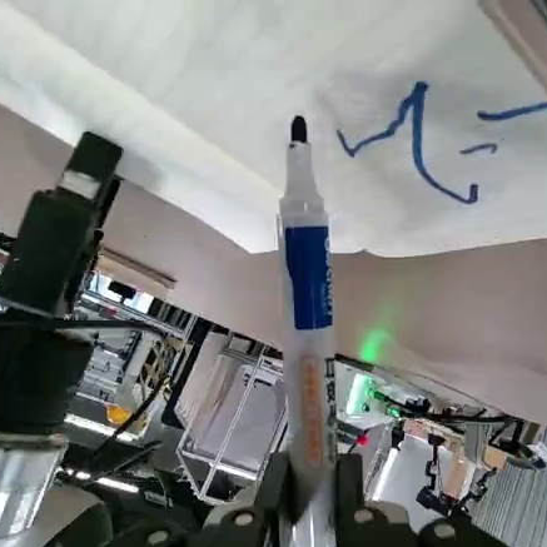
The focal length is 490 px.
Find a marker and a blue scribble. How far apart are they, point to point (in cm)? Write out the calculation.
Marker: at (303, 237), depth ≈ 12.2 cm
Blue scribble: at (412, 103), depth ≈ 12.8 cm
Offset across the image ≈ 4.6 cm
Depth offset = 12.8 - 12.2 = 0.6 cm
Total distance = √(offset across the image² + depth offset²) = √(4.6² + 0.6²) = 4.6 cm
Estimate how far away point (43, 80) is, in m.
0.211
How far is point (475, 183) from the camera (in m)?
0.154
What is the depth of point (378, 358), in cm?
73.9
